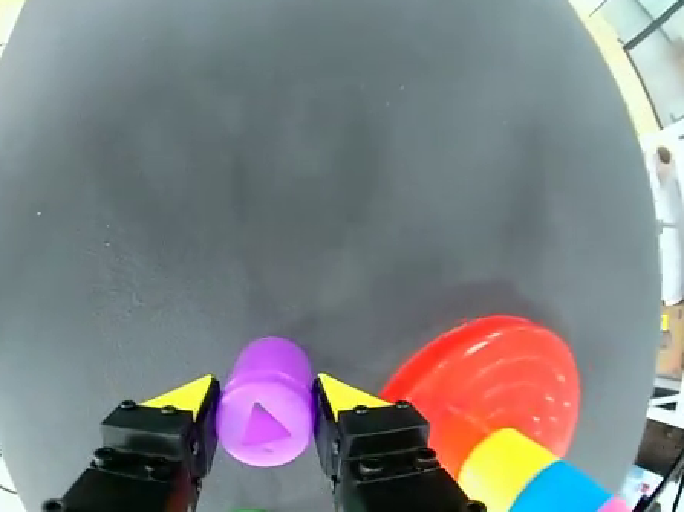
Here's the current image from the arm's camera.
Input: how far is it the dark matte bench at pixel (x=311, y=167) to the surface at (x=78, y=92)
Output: 16.3 cm
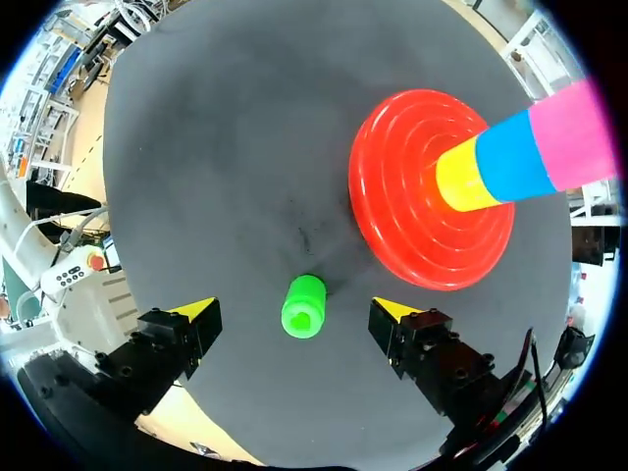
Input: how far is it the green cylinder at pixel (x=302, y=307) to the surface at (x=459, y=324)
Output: 15.7 cm
